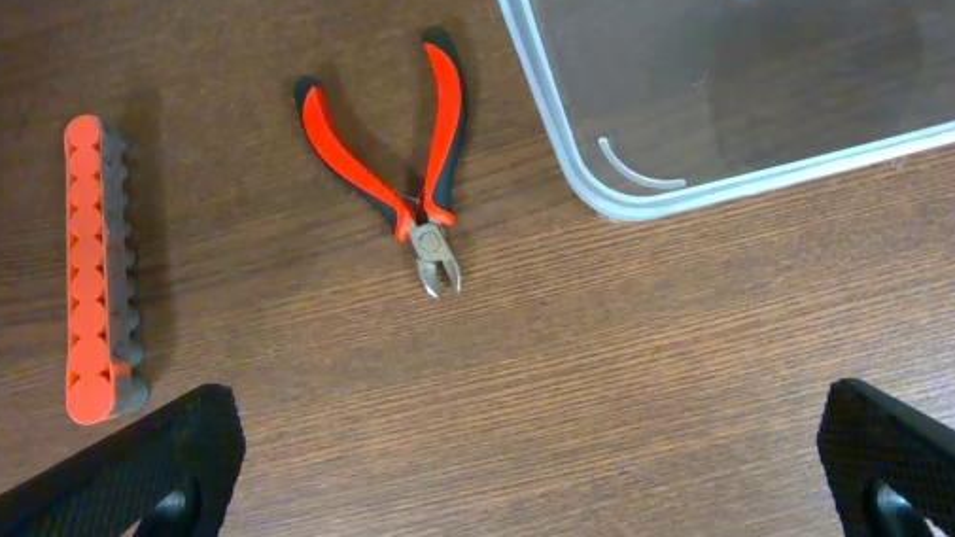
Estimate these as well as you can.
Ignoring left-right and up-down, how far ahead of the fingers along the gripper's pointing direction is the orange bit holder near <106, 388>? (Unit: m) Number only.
0.101
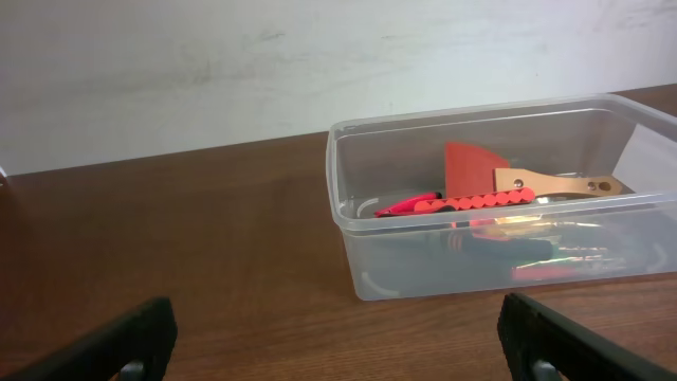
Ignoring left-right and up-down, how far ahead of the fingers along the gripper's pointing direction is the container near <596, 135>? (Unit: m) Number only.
0.294
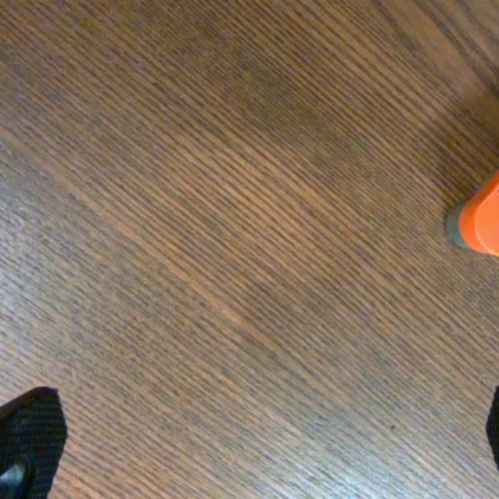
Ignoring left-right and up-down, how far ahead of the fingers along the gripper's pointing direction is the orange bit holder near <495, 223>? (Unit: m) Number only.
0.046
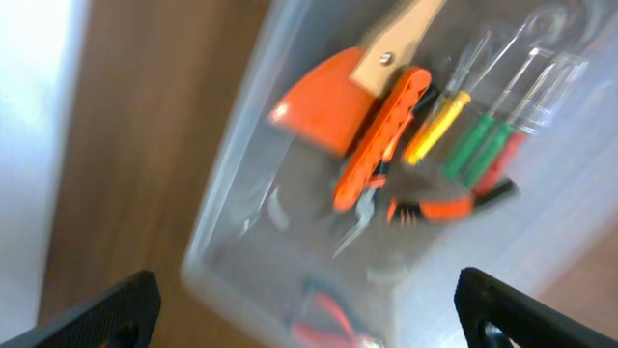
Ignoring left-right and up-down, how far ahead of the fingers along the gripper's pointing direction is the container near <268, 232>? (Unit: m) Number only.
0.212
